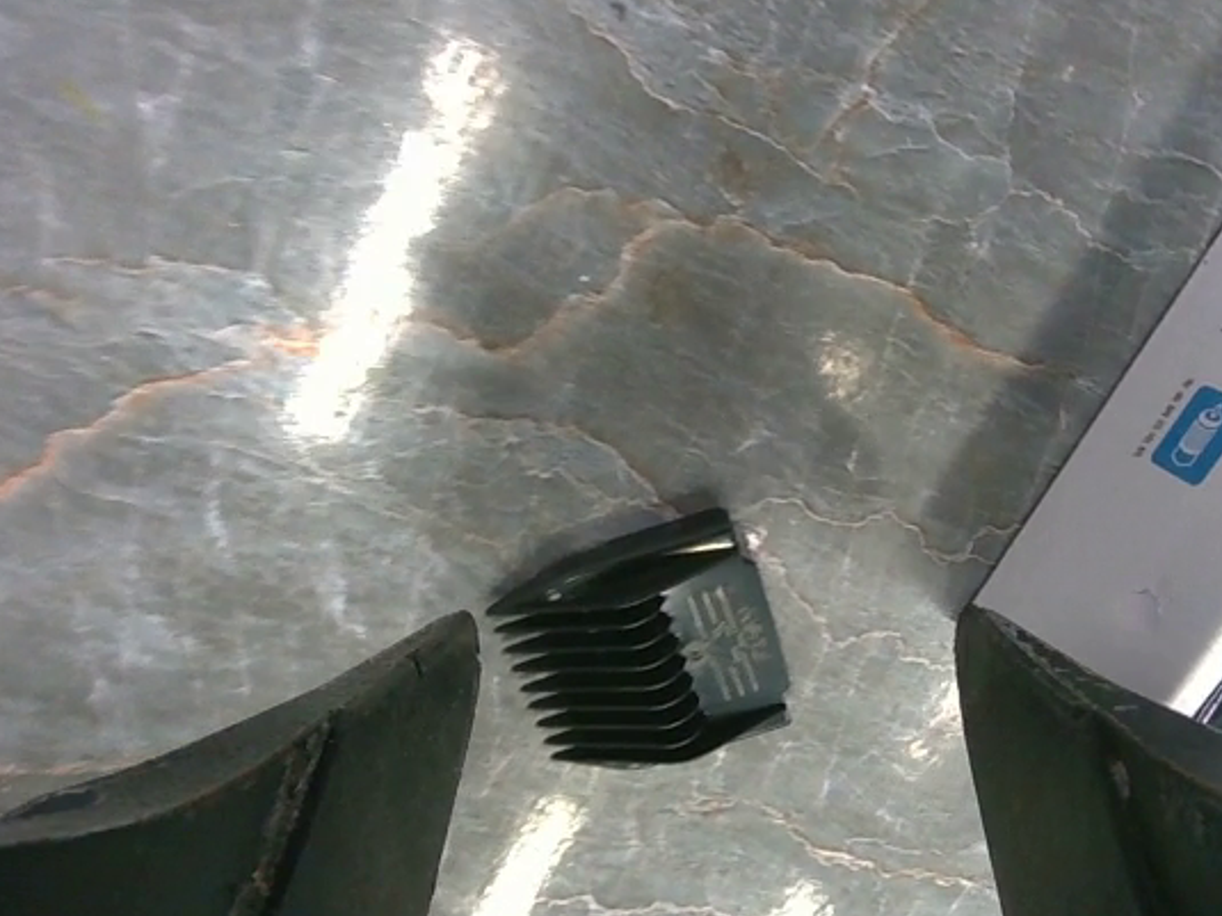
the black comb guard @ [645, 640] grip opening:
5 cm.
